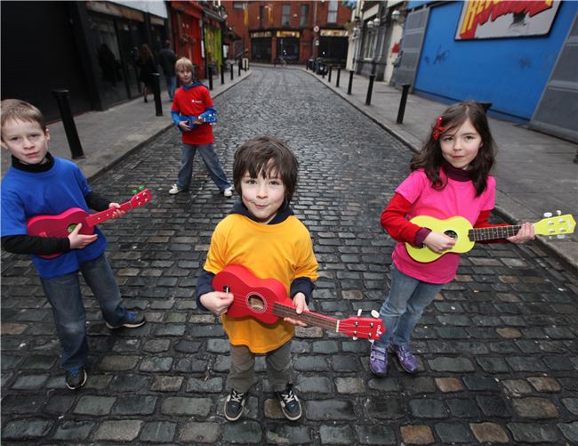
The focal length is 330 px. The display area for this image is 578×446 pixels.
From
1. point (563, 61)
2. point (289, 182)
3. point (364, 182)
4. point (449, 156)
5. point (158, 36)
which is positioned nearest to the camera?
point (289, 182)

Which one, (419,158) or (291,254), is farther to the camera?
(419,158)

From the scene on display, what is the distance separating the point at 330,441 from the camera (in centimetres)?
206

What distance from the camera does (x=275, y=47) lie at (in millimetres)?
48312

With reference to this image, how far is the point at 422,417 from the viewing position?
222cm

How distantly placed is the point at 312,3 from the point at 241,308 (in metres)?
53.1

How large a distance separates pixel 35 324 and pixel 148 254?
4.02ft

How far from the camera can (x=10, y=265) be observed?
3.48 meters

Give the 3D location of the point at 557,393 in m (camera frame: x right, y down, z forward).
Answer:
(1.94, 1.23, 2.41)

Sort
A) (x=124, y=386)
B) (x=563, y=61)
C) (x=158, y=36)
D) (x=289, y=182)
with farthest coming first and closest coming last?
(x=158, y=36), (x=563, y=61), (x=124, y=386), (x=289, y=182)

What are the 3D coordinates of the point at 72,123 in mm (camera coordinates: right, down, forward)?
(-3902, -1795, 6008)

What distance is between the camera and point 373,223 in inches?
182

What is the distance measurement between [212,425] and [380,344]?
1303 mm

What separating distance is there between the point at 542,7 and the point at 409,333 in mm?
11187

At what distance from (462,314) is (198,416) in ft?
7.97

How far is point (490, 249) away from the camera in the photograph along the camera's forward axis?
13.7 feet

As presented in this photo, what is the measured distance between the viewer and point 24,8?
7.74 m

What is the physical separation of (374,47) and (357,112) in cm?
1543

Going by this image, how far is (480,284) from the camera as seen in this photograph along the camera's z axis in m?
3.52

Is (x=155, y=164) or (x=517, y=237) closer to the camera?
(x=517, y=237)

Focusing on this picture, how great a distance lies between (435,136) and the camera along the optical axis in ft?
6.69

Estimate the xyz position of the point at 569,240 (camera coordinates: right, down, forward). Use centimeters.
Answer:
(345, 22, 411)

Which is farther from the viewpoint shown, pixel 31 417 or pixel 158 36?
pixel 158 36
